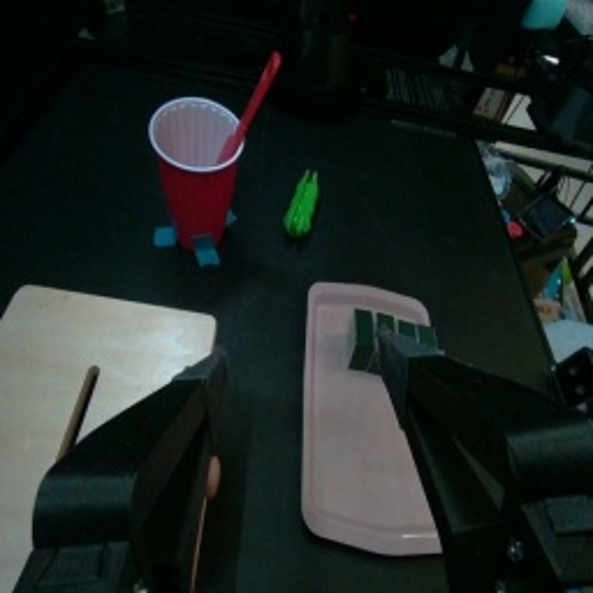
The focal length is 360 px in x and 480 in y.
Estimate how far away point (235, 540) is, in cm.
32.5
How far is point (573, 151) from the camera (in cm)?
80.8
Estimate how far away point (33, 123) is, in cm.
56.2
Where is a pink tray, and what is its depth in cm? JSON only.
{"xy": [362, 482], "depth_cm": 36.0}
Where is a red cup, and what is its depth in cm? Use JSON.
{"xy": [188, 137], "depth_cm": 45.7}
